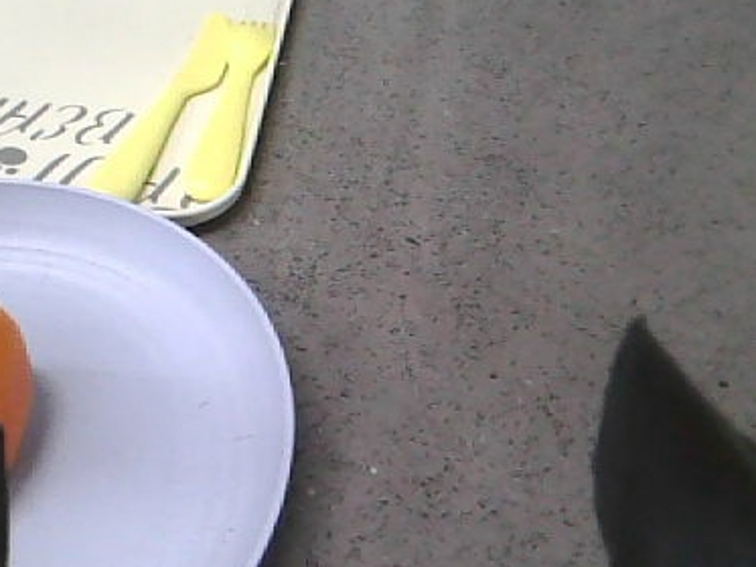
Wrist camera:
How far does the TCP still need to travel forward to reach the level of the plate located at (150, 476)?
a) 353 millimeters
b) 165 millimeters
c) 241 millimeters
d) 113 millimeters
b) 165 millimeters

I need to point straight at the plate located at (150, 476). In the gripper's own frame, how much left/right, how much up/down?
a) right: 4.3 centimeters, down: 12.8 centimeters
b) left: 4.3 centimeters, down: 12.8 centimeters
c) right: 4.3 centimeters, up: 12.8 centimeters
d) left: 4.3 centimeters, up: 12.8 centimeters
b) left: 4.3 centimeters, down: 12.8 centimeters

